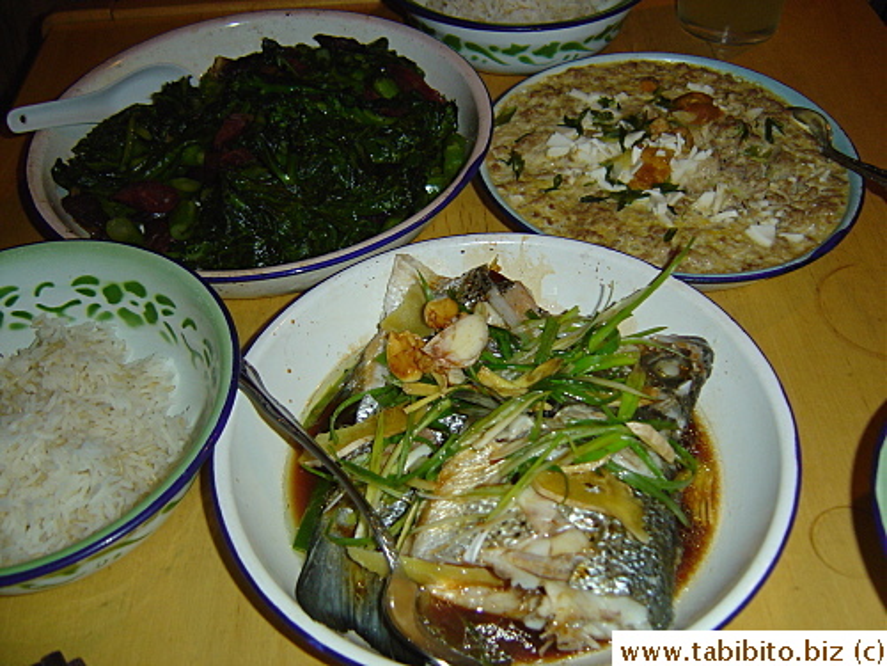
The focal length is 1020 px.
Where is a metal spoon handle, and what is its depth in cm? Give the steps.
Position in the image: (316, 451)
Opposite edges: (242, 361), (398, 563)
Span in pixels = √((398 - 242)² + (563 - 361)²) = 255 px
True span ≈ 10.9 cm
Distance from the camera = focal length × true span / span in pixels = 1020 × 10.9 / 255 = 43.6 cm
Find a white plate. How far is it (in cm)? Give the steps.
Position in the image: (247, 41)
Opposite edges: (31, 148), (488, 105)
Span in pixels = √((488 - 31)² + (148 - 105)²) = 459 px
True span ≈ 26.9 cm
Distance from the camera = focal length × true span / span in pixels = 1020 × 26.9 / 459 = 59.8 cm
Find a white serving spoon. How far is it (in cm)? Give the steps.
Position in the image: (96, 100)
Opposite edges: (9, 128), (188, 71)
Span in pixels = √((188 - 9)² + (128 - 71)²) = 188 px
True span ≈ 10.6 cm
Distance from the camera = focal length × true span / span in pixels = 1020 × 10.6 / 188 = 57.5 cm
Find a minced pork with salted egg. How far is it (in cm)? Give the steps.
Position in the image: (664, 166)
Opposite edges: (497, 134), (845, 201)
Span in pixels = √((845 - 497)² + (201 - 134)²) = 354 px
True span ≈ 19.8 cm
Distance from the camera = focal length × true span / span in pixels = 1020 × 19.8 / 354 = 57.1 cm
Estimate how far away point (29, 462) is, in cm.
44.4
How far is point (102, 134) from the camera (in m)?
0.571
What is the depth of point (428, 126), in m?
0.570
